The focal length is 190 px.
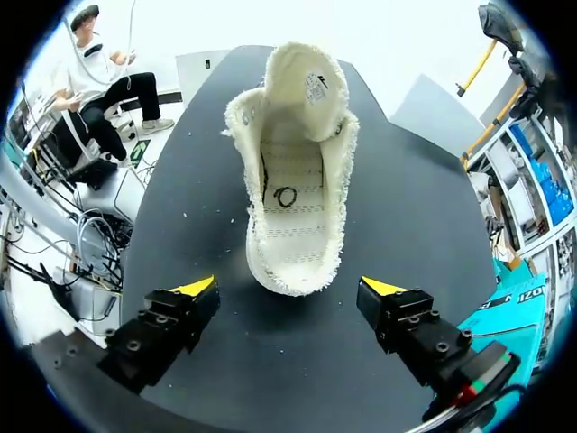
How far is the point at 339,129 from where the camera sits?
0.13 meters

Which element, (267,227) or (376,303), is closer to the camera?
(376,303)

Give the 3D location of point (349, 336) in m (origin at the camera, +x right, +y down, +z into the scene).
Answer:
(0.057, 0.118, 0.151)

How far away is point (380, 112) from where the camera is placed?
34.4cm

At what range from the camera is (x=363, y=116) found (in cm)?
31.5

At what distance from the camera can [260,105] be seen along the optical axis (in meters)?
0.15

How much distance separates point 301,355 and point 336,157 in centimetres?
17.2

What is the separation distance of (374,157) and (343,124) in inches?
6.60

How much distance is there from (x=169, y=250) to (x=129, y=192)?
0.83 m

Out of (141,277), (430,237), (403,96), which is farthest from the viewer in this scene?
(403,96)

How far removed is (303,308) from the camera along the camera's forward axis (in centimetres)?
15.7

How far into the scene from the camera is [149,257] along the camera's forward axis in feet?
0.48

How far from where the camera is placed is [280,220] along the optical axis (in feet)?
0.58

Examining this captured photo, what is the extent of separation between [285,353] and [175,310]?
0.386 ft

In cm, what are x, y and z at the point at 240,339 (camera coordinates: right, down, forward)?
(-4.4, 10.8, 13.4)

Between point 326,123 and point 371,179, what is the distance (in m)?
0.13

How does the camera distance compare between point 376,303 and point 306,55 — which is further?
point 306,55

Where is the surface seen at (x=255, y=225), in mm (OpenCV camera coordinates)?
(-24, 7, 127)

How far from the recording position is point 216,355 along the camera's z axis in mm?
123

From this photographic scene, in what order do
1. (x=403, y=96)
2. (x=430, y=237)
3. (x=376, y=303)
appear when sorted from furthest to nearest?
(x=403, y=96) → (x=430, y=237) → (x=376, y=303)

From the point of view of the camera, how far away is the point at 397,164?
0.27 metres

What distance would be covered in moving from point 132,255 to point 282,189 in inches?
6.94

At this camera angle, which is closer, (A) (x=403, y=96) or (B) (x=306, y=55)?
(B) (x=306, y=55)
